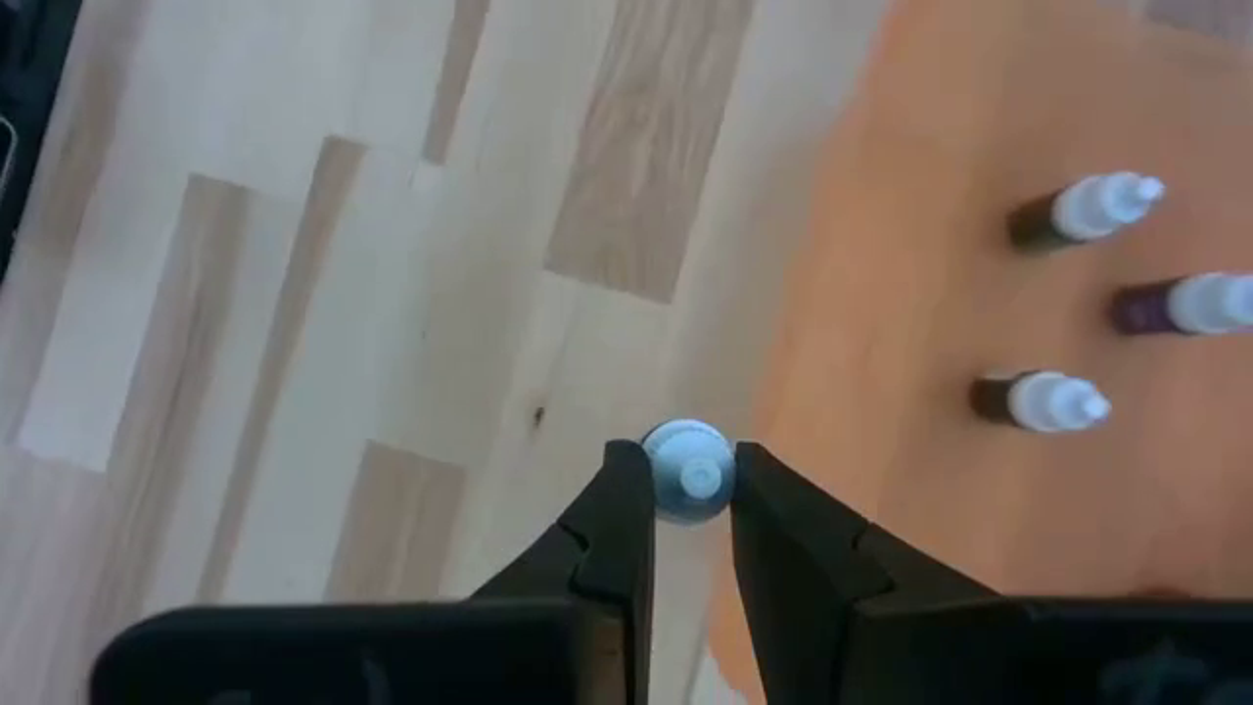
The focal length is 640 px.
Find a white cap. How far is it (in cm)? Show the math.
Location: (1107, 202)
Opposite edges: (1095, 177), (1120, 226)
Apparent size = √((1120 − 1095)² + (226 − 177)²) = 55 px
Physical size ≈ 1.6 cm
Depth = focal length × physical size ÷ apparent size = 640 × 1.6 ÷ 55 = 18.6 cm
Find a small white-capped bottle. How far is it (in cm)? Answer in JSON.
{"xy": [1199, 304], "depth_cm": 18.3}
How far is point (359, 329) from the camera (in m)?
0.223
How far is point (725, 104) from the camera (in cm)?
22.3
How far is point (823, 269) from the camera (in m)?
0.219
